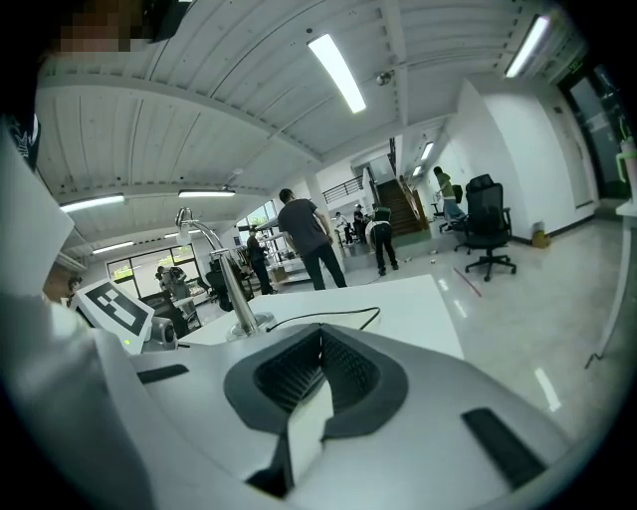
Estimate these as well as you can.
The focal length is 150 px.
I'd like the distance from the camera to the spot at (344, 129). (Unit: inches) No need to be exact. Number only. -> 95
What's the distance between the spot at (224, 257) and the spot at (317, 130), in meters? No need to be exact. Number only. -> 2.91
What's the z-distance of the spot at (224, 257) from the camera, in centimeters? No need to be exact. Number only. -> 35
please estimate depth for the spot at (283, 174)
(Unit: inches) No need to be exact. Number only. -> 139
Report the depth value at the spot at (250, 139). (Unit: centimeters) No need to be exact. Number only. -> 197
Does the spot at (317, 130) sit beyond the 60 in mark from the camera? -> yes
